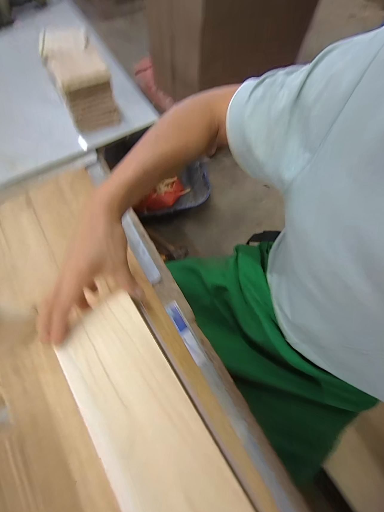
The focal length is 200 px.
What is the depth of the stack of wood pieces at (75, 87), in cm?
42.7
